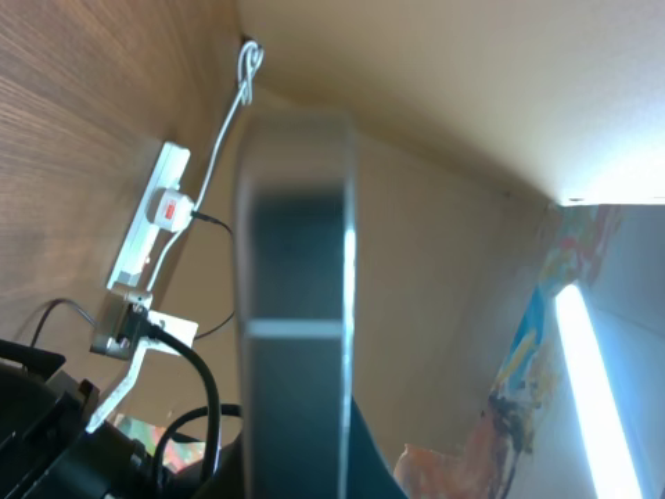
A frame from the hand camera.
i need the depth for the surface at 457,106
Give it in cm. Roughly 67.1cm
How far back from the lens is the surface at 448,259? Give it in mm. Roughly 1022mm
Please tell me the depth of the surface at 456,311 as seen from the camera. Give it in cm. Roughly 103.3cm
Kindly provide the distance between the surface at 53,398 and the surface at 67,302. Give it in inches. Roughly 11.5in
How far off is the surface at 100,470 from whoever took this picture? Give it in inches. Roughly 8.6in
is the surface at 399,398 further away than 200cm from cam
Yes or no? No
